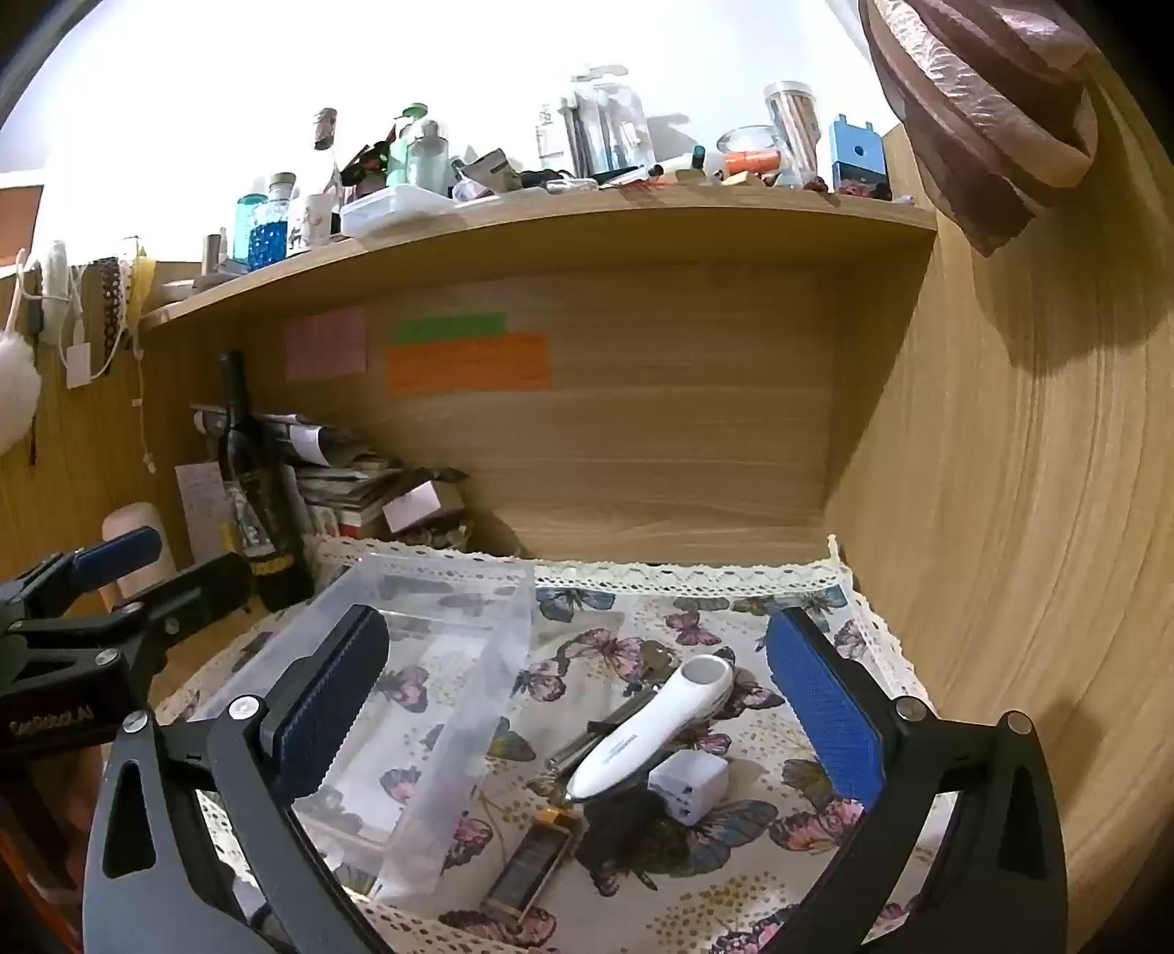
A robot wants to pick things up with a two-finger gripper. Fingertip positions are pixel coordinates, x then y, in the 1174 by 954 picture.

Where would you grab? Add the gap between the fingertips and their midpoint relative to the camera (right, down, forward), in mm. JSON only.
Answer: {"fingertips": [[575, 721], [694, 744]], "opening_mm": 81, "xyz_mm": [38, 162, 265]}

